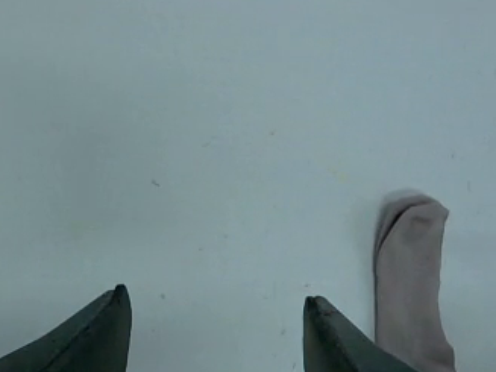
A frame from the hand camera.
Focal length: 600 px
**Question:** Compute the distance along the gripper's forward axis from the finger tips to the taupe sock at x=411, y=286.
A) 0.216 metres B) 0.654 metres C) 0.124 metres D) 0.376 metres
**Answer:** A)

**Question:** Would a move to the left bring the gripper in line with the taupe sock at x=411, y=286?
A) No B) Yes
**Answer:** A)

